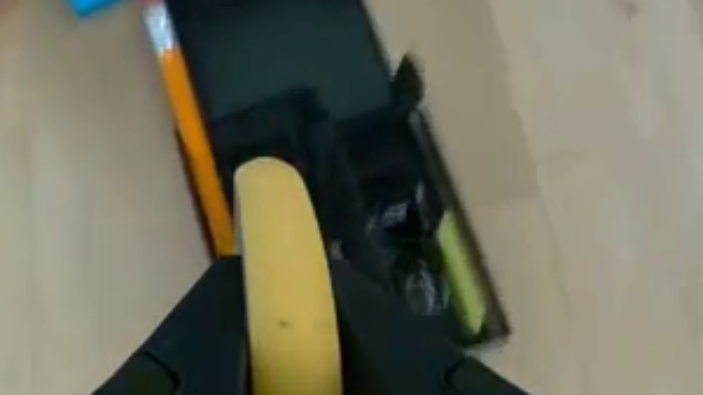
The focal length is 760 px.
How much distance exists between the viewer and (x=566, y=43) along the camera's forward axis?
1.266ft

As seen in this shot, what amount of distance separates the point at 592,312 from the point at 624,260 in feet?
0.09

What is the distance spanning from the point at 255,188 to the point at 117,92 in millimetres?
276

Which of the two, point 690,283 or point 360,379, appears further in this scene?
point 690,283

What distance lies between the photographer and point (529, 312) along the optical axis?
35.4 cm

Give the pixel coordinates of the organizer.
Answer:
[339,132]

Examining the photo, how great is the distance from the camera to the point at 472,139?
1.214 ft

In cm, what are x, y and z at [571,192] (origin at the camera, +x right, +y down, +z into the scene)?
(9.7, -0.3, 36.8)

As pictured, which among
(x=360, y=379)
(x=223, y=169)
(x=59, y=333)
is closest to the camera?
(x=360, y=379)

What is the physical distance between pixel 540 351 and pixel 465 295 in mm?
47

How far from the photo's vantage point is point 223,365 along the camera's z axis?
7.2 centimetres

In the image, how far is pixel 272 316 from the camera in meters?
0.08

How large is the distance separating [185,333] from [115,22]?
322 millimetres

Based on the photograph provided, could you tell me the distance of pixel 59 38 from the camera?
36.1cm

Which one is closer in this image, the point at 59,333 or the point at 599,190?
the point at 59,333

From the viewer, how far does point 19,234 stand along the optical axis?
1.102ft

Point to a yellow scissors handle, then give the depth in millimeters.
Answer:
[283, 323], 83 millimeters

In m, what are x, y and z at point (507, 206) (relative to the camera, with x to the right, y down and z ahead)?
(0.069, 0.004, 0.364)

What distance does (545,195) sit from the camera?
36.7 centimetres
